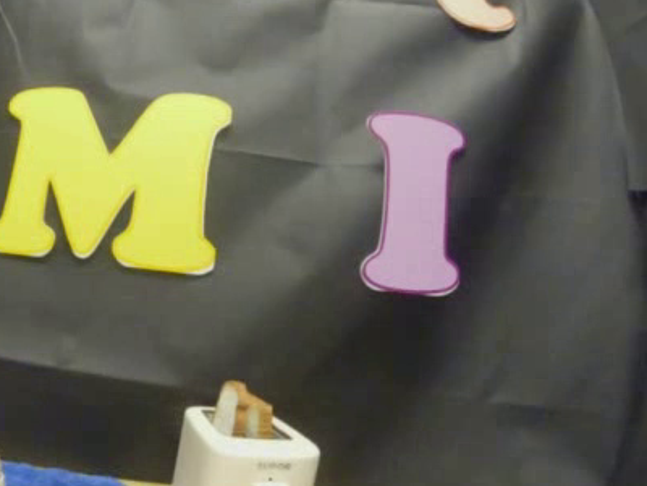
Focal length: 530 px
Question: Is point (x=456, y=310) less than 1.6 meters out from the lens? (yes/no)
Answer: yes

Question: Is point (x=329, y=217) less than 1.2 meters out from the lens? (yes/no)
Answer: yes

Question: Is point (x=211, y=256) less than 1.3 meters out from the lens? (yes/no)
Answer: yes

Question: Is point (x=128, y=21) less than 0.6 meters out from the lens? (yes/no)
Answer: no

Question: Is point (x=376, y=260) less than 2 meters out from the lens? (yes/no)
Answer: yes

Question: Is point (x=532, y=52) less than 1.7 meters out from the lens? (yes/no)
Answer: yes

